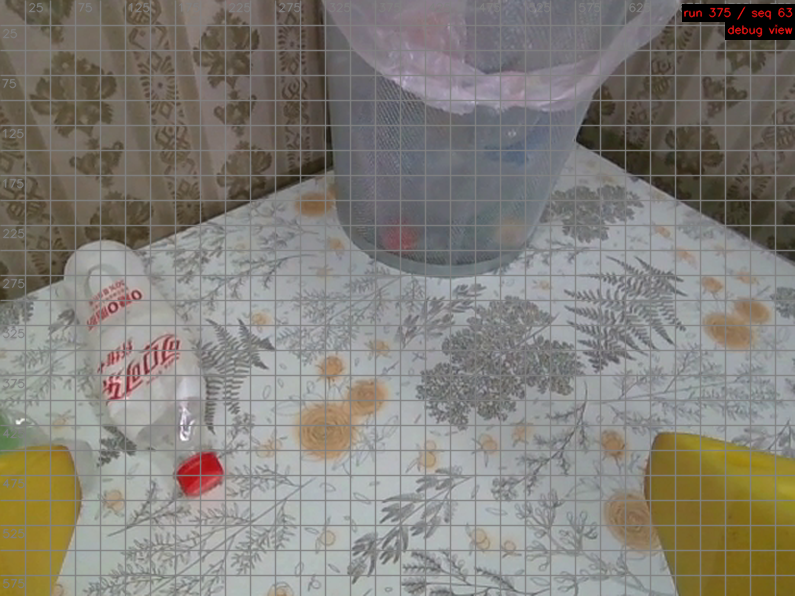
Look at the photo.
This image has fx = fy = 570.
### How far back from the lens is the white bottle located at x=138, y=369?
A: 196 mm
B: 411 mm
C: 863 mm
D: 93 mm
B

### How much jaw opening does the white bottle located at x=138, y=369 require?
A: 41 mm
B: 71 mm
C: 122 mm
B

